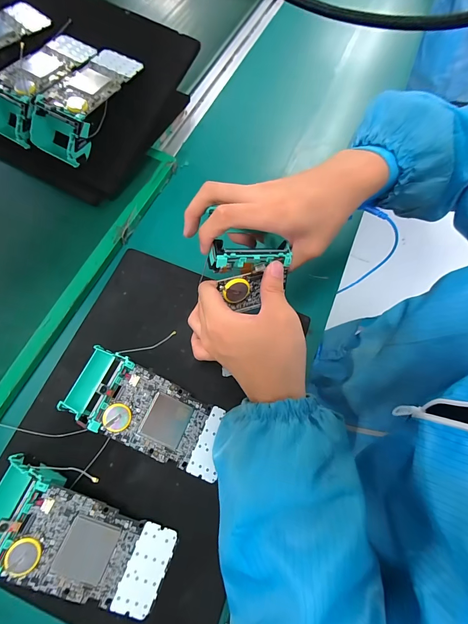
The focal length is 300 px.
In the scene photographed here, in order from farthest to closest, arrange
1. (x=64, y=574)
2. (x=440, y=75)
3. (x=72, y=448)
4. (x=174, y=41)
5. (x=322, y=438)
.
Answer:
(x=440, y=75)
(x=174, y=41)
(x=72, y=448)
(x=64, y=574)
(x=322, y=438)

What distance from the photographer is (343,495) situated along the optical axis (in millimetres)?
210

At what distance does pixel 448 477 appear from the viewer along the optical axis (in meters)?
0.209

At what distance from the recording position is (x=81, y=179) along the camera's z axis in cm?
38.4

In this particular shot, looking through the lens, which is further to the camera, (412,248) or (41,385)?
(412,248)

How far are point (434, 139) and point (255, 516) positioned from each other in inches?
12.40

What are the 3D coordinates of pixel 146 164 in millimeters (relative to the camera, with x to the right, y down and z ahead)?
(-129, -218, 426)

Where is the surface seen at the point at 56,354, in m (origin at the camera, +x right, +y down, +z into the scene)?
(-0.200, 0.046, 0.328)

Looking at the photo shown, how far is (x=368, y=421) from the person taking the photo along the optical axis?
0.358m

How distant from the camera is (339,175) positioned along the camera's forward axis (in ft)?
0.804

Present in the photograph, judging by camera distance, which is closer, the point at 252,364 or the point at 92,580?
the point at 252,364

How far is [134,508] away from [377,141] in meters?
0.398

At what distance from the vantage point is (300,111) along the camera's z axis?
784 millimetres

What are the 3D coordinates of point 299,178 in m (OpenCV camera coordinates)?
(0.054, -0.112, 0.249)

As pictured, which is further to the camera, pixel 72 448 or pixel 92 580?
pixel 72 448

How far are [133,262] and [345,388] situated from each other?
30.3 cm

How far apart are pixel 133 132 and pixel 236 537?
46.7 centimetres

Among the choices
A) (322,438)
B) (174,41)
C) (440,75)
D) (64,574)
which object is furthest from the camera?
(440,75)

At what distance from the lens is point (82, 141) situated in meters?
0.365

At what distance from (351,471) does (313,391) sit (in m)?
0.192

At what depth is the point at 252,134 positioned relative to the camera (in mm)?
755

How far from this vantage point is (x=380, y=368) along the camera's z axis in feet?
1.091

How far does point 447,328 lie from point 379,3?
1.051m
